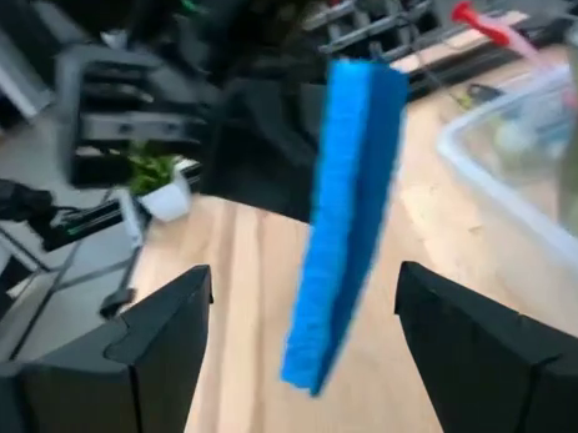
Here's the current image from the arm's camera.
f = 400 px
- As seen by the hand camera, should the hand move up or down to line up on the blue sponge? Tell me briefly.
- Go up to aim at the blue sponge.
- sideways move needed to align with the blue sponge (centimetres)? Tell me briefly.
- Something like 2.0 cm right.
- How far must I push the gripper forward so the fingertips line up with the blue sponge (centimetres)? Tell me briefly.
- 2.6 cm in the pointing direction.
